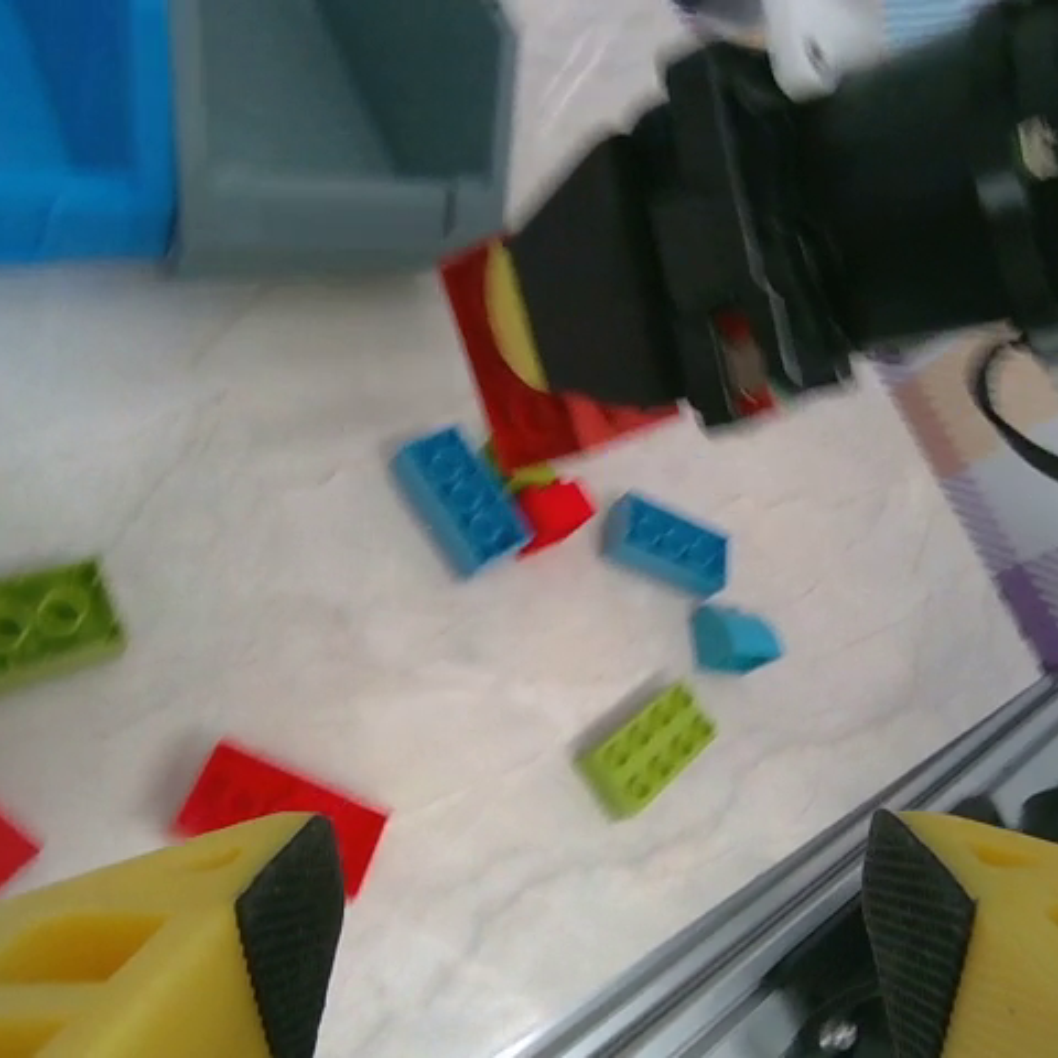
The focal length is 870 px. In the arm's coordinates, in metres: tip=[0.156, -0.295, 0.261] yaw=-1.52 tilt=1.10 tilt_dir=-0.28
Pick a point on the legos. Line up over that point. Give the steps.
Legos: at (653, 748)
Going straight down, the gripper lands at: (171, 987)
Offset right in the picture: about 0.172 m
Offset up in the picture: about 0.098 m
Picture right, in the arm's axes = (cos(yaw), sin(yaw)) = (cos(-1.52), sin(-1.52)) = (0.051, -0.999)
Picture up, in the arm's axes = (-sin(yaw), cos(yaw)) = (0.999, 0.051)
Move = offset right * picture right + offset up * picture up = 0.172 * (0.051, -0.999) + 0.098 * (0.999, 0.051) = (0.107, -0.167) m
Goal = tip + move = (0.156, -0.295) + (0.107, -0.167) = (0.263, -0.462) m
Distance to move = sqrt(0.107^2 + (-0.167)^2) = 0.198 m
Lined up already (within 0.02 m)? 0.198 >= 0.02, so no
